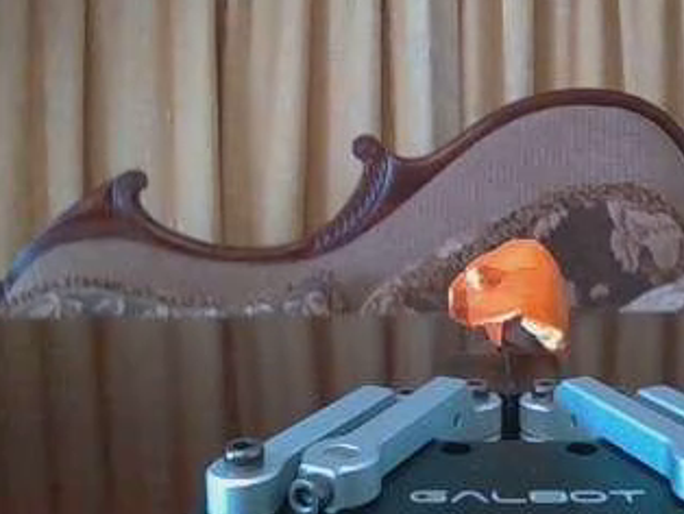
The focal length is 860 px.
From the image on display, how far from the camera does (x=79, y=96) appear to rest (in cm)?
261.6

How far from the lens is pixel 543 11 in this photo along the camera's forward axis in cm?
246.5

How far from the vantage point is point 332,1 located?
2501 millimetres

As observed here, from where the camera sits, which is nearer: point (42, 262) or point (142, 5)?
point (42, 262)

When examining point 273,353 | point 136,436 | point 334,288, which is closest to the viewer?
point 136,436

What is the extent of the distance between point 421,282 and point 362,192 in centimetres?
35.4

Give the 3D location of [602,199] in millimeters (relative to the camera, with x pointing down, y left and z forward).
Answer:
(-118, -540, 1721)

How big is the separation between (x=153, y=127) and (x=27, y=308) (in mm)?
911

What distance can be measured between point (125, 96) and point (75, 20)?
26.6 cm

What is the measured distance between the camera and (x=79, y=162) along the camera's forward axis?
264.6 cm

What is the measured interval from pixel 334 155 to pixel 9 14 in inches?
41.02

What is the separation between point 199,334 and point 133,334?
0.189 feet

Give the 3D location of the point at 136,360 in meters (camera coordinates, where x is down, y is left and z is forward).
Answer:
(0.080, 0.160, 0.711)

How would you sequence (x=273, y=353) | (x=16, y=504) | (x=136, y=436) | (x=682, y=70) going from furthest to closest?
1. (x=682, y=70)
2. (x=273, y=353)
3. (x=136, y=436)
4. (x=16, y=504)

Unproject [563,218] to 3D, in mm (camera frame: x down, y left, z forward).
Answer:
(-78, -456, 1723)

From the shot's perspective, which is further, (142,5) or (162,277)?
(142,5)

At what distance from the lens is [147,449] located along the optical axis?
535 millimetres

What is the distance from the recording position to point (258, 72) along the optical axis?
256.7 centimetres

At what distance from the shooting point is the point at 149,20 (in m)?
2.568

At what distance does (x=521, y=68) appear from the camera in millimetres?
2472

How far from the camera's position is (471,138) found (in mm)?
1996

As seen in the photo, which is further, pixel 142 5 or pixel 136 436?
pixel 142 5

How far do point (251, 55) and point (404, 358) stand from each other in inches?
80.38
